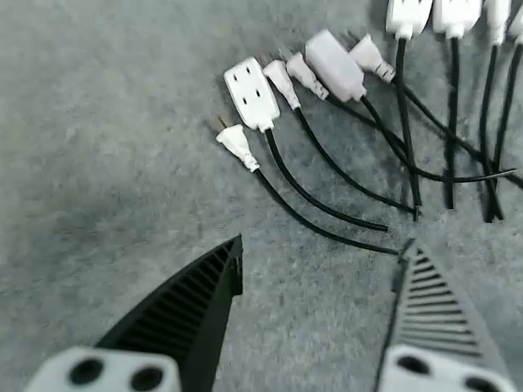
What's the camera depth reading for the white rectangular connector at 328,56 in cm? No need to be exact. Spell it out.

Twenty-seven centimetres

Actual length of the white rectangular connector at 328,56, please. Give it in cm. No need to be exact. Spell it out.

Six centimetres

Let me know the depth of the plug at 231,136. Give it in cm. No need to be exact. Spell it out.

Twenty-nine centimetres

